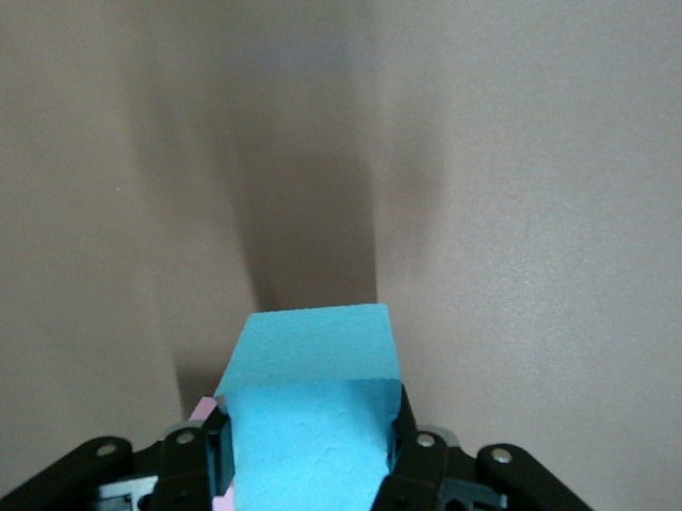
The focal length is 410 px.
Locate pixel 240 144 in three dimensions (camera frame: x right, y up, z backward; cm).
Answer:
(-4.9, 5.5, -19.4)

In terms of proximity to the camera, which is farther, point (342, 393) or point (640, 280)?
point (640, 280)

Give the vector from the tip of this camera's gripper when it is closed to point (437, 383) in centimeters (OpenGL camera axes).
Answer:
(5.9, -0.3, -5.3)

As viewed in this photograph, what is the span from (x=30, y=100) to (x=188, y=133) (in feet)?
0.285

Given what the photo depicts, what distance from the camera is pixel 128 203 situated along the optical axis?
216 mm

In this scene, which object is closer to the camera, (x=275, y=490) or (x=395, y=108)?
(x=275, y=490)

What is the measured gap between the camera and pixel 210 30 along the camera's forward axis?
0.180 m

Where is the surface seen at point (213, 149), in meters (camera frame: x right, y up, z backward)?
(-0.063, 0.053, -0.197)

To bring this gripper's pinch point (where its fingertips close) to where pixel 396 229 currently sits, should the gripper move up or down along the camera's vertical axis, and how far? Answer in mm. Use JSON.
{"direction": "up", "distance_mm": 77}

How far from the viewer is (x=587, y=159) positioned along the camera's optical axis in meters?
0.169

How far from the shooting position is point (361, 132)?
182mm

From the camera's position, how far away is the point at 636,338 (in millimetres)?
189

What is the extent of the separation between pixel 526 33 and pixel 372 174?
8.1 cm

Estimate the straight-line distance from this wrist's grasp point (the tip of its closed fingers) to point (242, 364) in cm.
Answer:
4.6

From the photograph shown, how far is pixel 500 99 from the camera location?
0.168m

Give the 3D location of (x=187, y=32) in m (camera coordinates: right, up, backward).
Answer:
(-0.070, 0.101, -0.182)

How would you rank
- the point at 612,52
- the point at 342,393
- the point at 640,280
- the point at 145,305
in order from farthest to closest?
the point at 145,305, the point at 640,280, the point at 612,52, the point at 342,393

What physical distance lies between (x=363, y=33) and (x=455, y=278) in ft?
0.376

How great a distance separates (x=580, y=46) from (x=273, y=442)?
18.0cm

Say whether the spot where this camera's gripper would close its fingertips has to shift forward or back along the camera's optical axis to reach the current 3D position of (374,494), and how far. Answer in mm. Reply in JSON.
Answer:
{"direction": "back", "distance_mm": 35}

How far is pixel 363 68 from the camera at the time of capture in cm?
17.4

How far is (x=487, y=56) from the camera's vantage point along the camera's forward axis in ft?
0.537

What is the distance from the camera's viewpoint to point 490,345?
204 mm

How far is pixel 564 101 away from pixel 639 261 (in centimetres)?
7.7

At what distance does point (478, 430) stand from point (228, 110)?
20.7 cm

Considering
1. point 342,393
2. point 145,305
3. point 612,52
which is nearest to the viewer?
point 342,393
